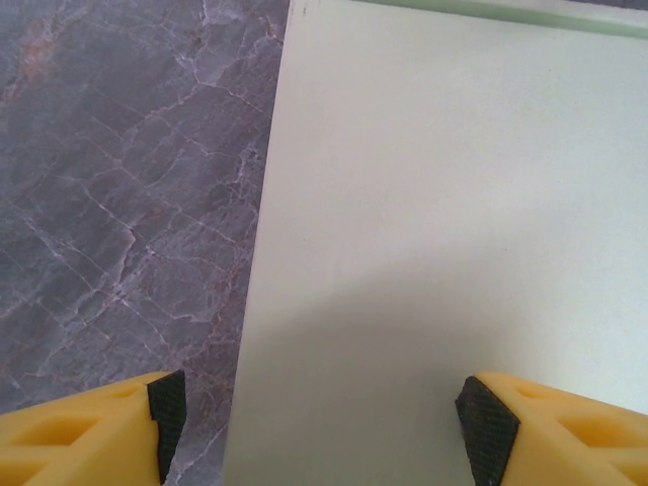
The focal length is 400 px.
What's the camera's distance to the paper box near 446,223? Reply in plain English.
It's about 9.7 cm away.
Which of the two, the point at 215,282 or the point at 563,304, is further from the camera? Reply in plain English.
My answer is the point at 215,282.
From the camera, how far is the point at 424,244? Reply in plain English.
9.6 cm or so.
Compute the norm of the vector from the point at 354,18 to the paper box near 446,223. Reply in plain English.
The distance is about 5.8 cm.
